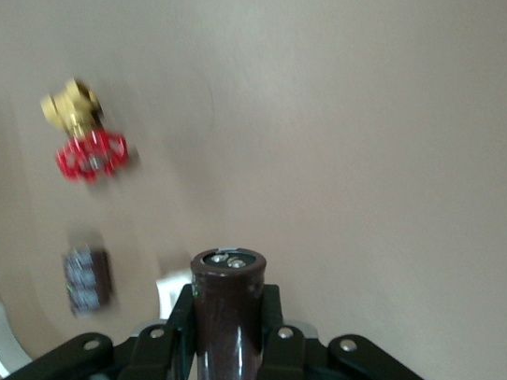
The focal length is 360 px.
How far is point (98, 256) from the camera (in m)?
0.281
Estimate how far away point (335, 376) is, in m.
0.105
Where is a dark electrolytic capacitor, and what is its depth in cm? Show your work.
Location: (84, 265)
Edge pixels: (83, 247), (92, 311)
Size in the image = √((92 - 83)² + (311 - 247)²) = 65 px
Real size ≈ 4.9 cm
Distance from the camera = focal length × real size / size in the image = 360 × 4.9 / 65 = 27.1 cm
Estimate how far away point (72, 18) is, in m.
0.293
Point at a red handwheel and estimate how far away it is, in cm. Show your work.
Location: (98, 153)
Edge pixels: (59, 167), (125, 144)
Size in the image = √((125 - 59)² + (167 - 144)²) = 70 px
Real size ≈ 4.8 cm
Distance from the camera = focal length × real size / size in the image = 360 × 4.8 / 70 = 24.7 cm
